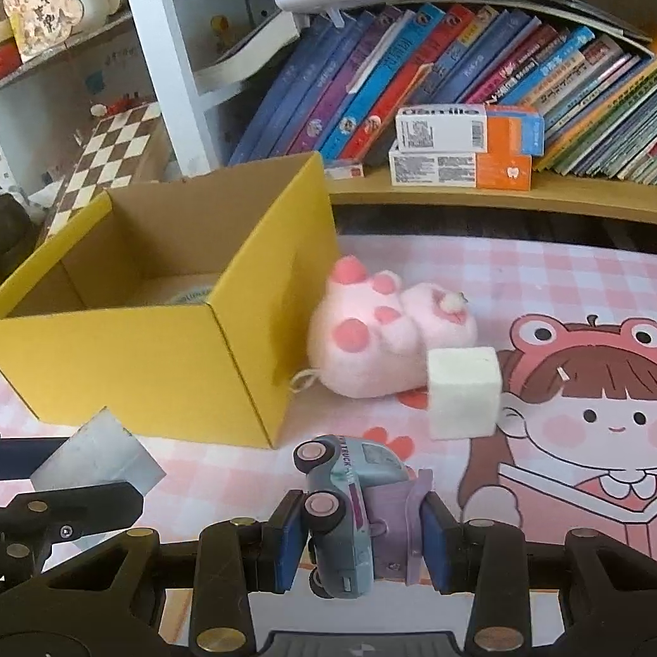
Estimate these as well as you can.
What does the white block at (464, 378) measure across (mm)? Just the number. 41
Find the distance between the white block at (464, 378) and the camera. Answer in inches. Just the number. 10.1
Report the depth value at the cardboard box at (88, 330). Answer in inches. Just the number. 9.7
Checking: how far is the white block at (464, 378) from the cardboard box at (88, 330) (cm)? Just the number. 22.2
